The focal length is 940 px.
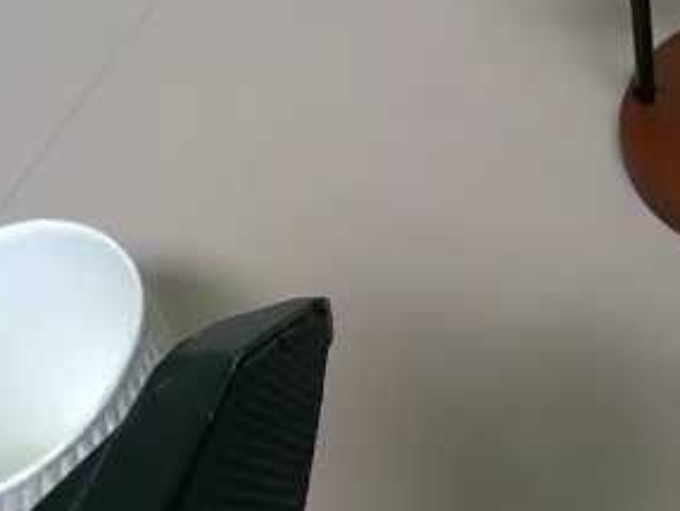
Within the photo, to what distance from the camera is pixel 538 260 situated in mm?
297

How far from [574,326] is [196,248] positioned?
0.455ft

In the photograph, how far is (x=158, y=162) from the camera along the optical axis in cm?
37.3

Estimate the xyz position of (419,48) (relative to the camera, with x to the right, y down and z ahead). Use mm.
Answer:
(31, -80, 365)

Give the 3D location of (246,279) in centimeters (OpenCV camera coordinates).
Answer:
(-3.1, 0.8, 32.9)

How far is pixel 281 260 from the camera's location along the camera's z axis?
32.8 cm

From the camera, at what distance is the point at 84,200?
0.37 meters

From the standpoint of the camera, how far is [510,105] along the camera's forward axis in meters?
0.34

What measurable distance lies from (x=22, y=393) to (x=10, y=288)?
0.03 metres

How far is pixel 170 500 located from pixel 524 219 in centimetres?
25.2

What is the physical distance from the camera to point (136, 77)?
1.331ft

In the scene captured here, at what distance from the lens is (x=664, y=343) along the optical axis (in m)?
0.27

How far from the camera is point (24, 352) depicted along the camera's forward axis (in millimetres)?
261

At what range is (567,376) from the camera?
0.883ft

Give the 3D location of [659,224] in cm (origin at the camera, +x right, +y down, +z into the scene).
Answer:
(10.2, -1.0, 29.0)
